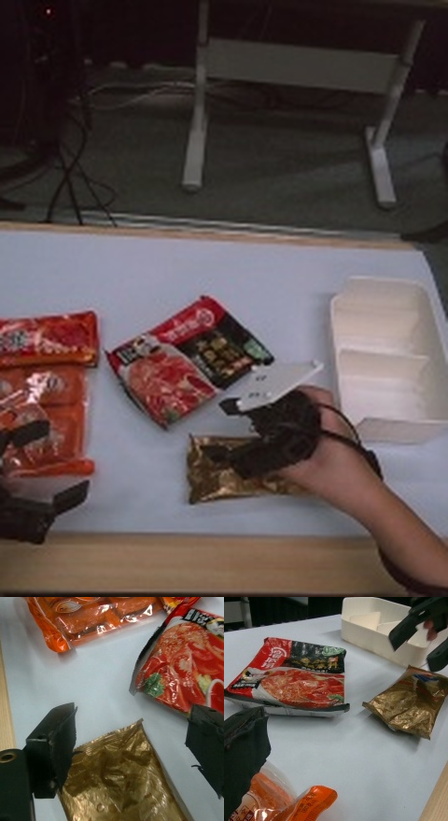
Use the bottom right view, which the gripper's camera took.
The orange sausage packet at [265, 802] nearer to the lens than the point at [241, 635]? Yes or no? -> yes
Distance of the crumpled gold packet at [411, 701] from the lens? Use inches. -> 10.5in
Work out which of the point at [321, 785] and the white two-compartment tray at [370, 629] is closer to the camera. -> the point at [321, 785]
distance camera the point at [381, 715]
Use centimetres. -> 25.0cm
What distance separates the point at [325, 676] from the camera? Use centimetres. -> 28.9cm
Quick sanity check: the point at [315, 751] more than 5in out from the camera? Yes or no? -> yes
